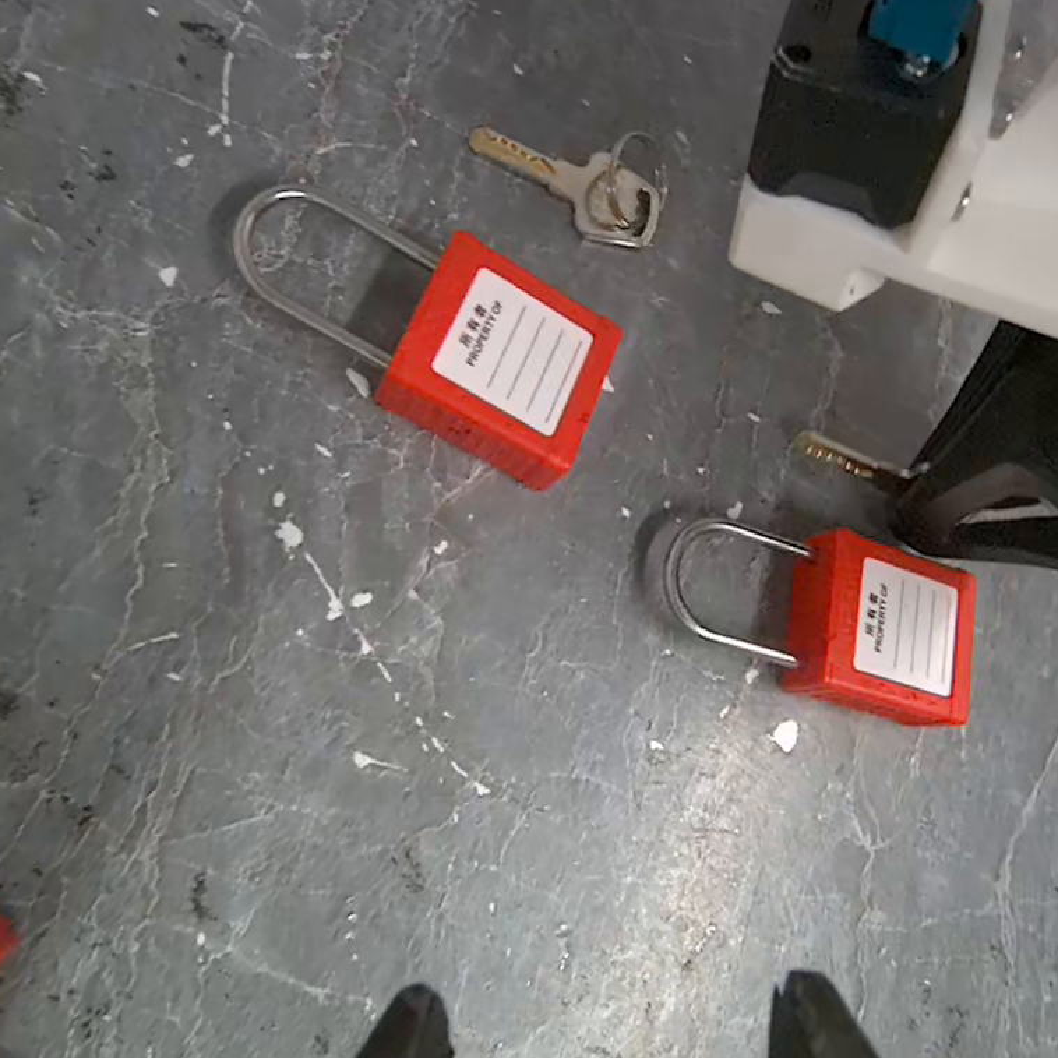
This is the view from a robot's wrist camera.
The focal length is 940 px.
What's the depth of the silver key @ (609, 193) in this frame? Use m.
0.249 m.
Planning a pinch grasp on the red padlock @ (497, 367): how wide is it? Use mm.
40 mm.
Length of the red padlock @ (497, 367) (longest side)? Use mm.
92 mm.
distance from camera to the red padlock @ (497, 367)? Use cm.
21.0 cm.
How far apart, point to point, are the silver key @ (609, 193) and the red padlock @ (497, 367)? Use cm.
6.7 cm.
